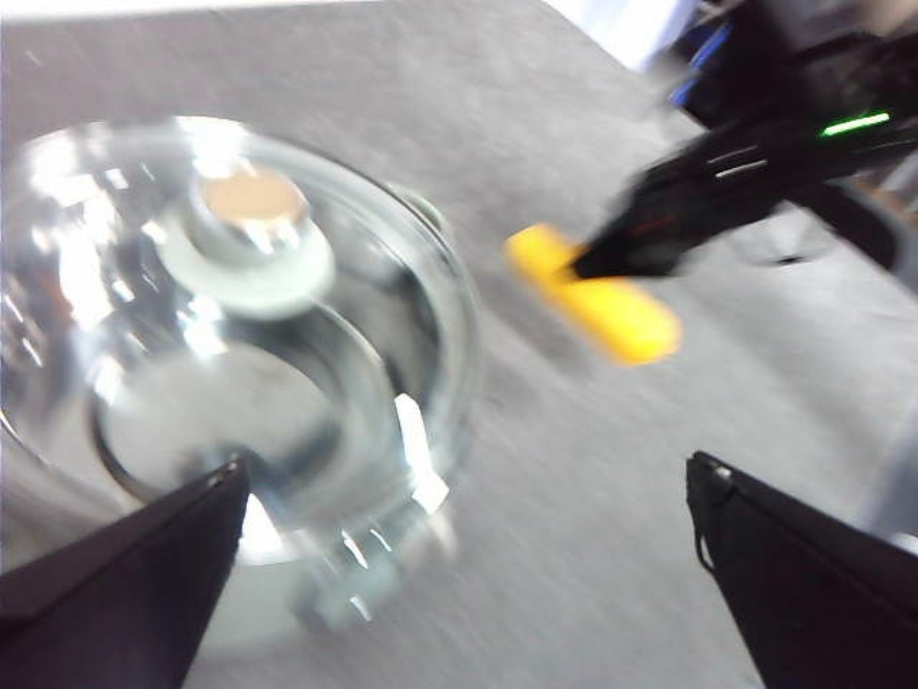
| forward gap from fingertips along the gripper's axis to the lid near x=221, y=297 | 14 cm |
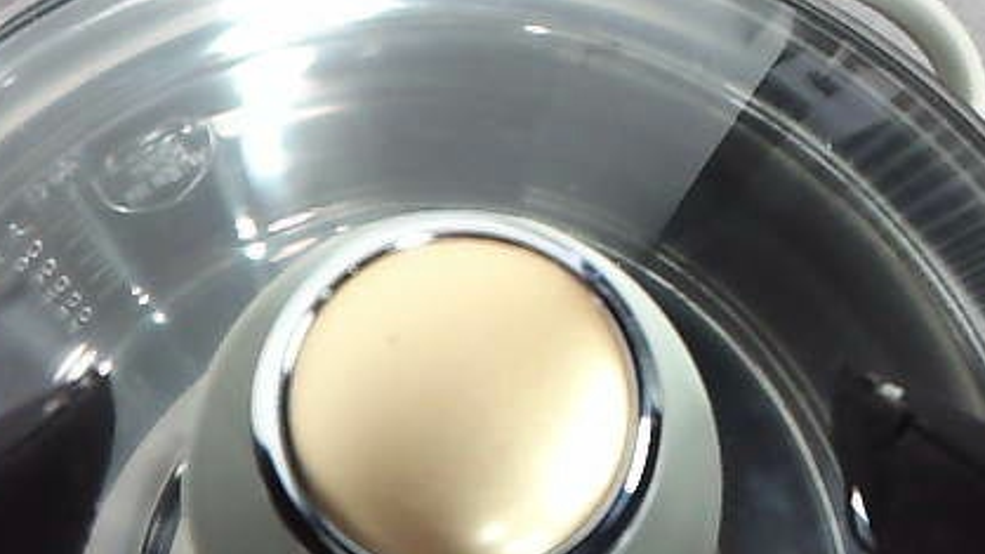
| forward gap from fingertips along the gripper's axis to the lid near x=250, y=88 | 10 cm |
